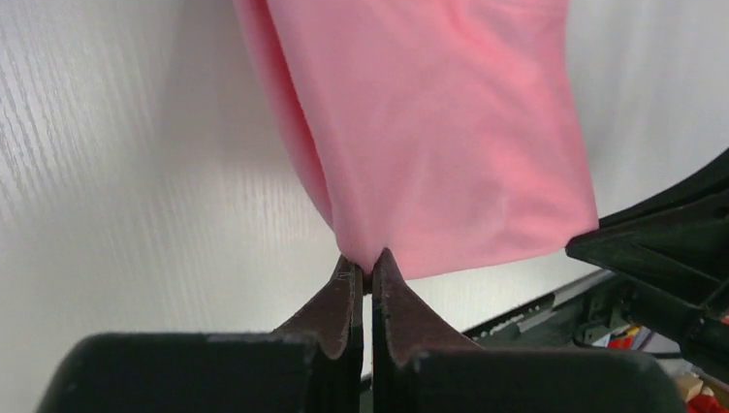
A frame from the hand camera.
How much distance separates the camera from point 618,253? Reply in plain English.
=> Close to 25.2 centimetres.
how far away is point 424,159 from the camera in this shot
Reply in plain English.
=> It's about 21.3 centimetres away.
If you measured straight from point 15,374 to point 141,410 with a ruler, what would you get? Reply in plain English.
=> Approximately 21.5 centimetres.
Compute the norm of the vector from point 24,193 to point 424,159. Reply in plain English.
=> It's about 17.3 centimetres.
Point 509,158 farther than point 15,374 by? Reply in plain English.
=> About 5.7 centimetres.
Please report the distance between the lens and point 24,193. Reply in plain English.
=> It's roughly 16.7 centimetres from the lens.
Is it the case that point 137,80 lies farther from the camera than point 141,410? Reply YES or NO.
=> YES
